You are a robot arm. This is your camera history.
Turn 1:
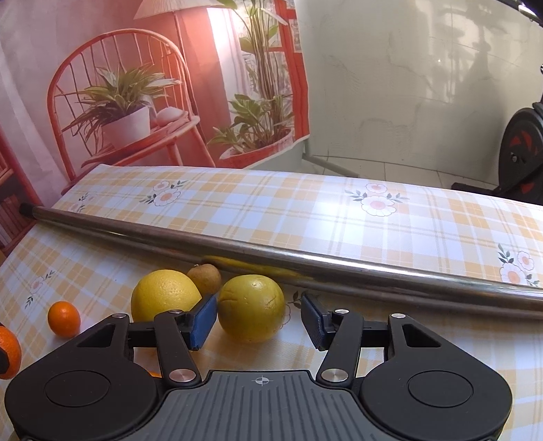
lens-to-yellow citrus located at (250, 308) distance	0.140 meters
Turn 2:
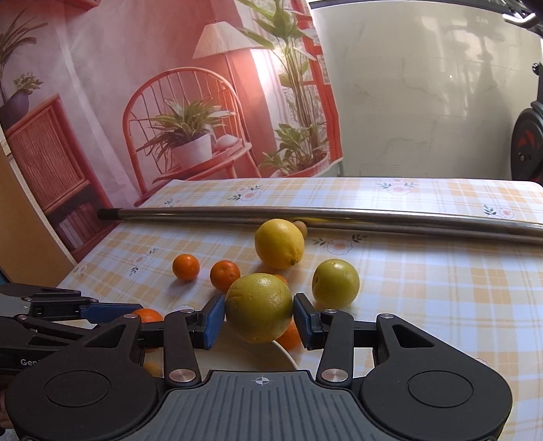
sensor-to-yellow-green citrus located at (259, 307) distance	0.121 meters
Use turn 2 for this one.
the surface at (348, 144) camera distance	1.261 meters
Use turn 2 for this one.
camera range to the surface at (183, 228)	0.445 meters
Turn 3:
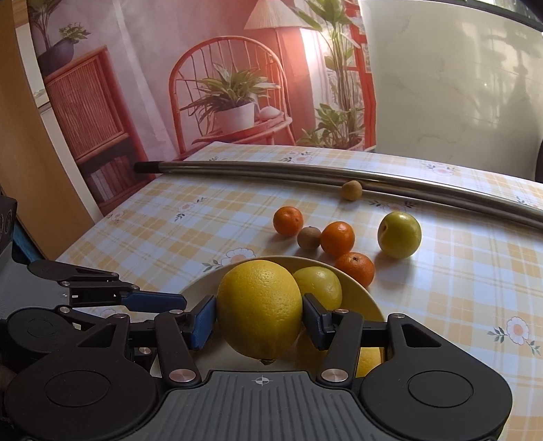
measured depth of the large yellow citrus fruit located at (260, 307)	0.115 meters
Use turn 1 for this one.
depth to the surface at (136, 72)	0.535 meters
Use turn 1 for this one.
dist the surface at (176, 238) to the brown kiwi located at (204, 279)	0.056 meters
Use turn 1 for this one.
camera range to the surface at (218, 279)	0.197 meters
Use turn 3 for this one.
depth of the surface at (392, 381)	0.049 meters
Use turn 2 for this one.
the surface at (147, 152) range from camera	0.713 meters
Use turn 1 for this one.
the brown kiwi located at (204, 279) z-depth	0.191 meters
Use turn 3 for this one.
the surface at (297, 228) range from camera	0.293 meters
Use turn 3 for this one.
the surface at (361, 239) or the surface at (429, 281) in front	the surface at (429, 281)
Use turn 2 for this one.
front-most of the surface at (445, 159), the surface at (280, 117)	the surface at (280, 117)
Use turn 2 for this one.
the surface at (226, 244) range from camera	0.372 meters
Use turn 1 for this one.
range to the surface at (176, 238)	0.224 meters
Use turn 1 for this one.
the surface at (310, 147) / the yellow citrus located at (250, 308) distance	1.140 meters
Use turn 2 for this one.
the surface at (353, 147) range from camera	1.285 meters
